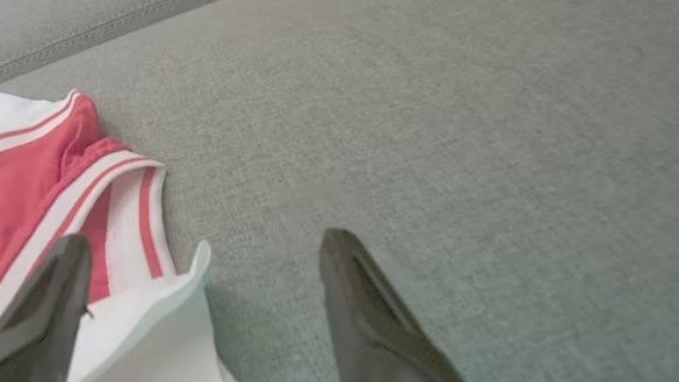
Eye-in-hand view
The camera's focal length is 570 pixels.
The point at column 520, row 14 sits 10.4 inches from the camera.
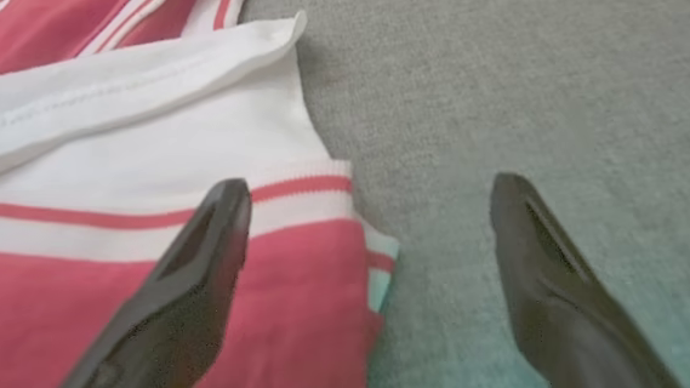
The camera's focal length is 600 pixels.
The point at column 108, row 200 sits 5.7 inches from the camera.
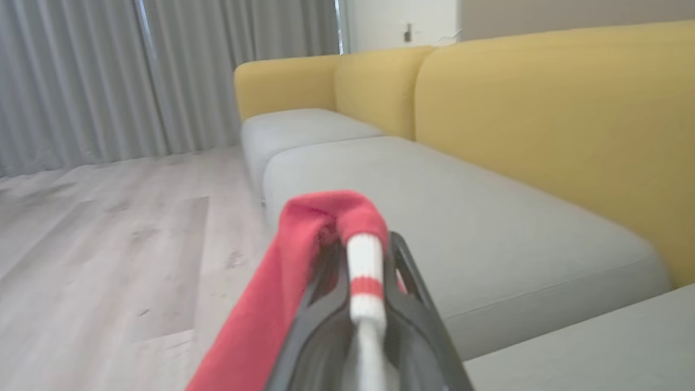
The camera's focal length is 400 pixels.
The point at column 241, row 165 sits 109.4 inches from the camera.
